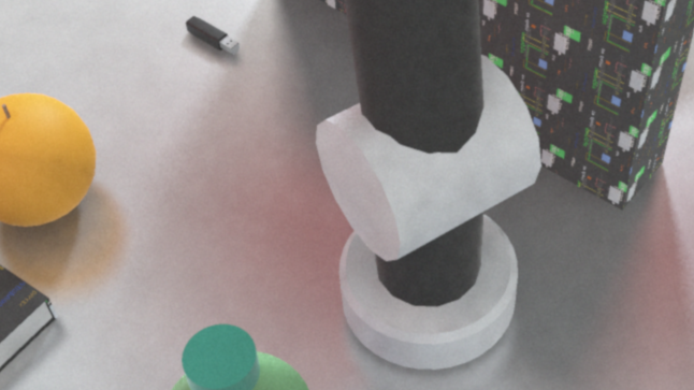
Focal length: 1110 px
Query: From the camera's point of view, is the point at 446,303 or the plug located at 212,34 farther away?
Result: The plug located at 212,34, it's more distant.
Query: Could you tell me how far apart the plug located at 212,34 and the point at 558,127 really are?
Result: Roughly 26.8 centimeters.
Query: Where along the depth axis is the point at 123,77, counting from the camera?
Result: 79.8 centimeters, roughly.
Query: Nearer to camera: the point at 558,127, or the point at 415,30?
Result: The nearer one is the point at 415,30.
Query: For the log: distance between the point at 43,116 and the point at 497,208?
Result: 28.6 centimeters or so.
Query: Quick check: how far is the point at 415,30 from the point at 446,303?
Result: They're about 19.8 centimeters apart.
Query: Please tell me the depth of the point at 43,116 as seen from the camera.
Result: Somewhere near 67.5 centimeters.
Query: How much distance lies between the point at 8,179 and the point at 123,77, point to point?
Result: Somewhere around 16.1 centimeters.
